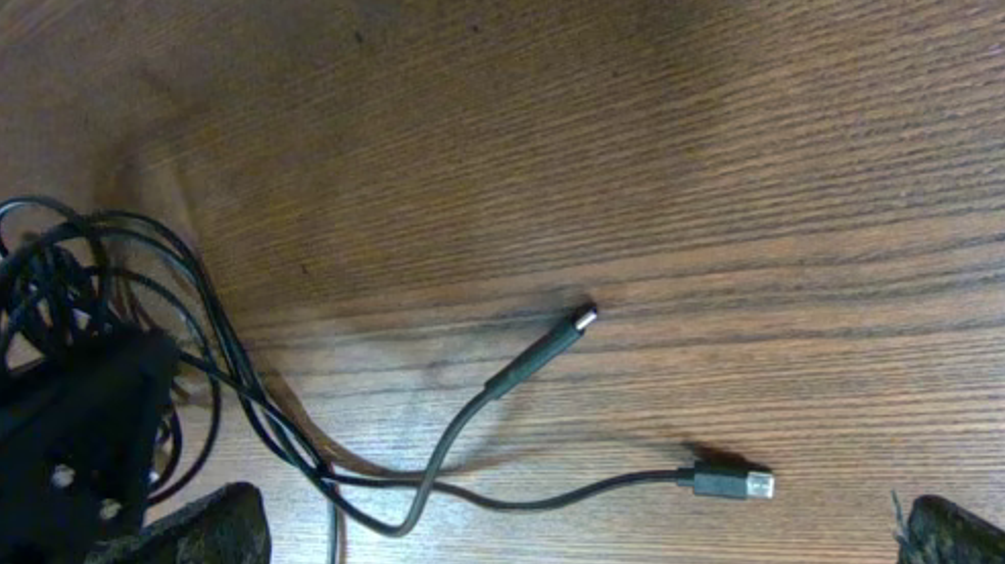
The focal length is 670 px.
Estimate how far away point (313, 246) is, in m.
0.234
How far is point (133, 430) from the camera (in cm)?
22.9
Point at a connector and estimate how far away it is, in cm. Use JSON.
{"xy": [730, 483], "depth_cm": 19.5}
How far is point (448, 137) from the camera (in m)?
0.197
